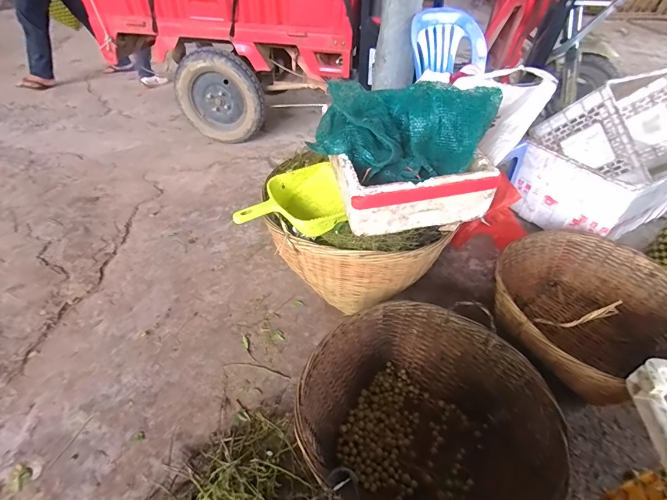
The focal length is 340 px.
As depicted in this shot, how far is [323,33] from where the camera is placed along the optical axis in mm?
1599

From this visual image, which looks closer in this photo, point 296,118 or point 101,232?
point 101,232

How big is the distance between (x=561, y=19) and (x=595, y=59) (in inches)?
26.88

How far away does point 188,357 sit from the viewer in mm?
1031

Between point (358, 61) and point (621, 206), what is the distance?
1.28 m

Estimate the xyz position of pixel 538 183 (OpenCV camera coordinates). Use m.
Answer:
(0.876, -0.283, 1.468)

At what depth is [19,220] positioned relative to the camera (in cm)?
151.7

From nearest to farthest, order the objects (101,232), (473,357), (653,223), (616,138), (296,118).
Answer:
(473,357) → (616,138) → (101,232) → (653,223) → (296,118)

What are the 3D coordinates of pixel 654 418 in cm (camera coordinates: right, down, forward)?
(54.0, 28.3, 57.8)

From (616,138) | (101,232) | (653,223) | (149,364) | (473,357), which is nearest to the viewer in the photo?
(473,357)

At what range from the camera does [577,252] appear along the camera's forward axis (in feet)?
4.02

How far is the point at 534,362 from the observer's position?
3.268ft

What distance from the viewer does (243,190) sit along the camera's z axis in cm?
176.2

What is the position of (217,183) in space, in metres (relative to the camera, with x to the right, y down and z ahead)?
(-0.602, -0.348, 1.784)

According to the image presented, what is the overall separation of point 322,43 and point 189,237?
1.10 metres

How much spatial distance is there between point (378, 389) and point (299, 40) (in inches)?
61.67

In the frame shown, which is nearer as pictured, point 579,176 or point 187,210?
point 579,176

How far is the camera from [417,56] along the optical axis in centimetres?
119.0

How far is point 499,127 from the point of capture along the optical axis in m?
0.90

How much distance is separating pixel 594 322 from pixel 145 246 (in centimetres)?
169.5

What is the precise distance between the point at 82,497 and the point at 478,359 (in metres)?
0.99

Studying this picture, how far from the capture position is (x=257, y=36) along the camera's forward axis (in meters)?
1.69

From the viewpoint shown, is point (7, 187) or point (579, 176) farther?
point (7, 187)
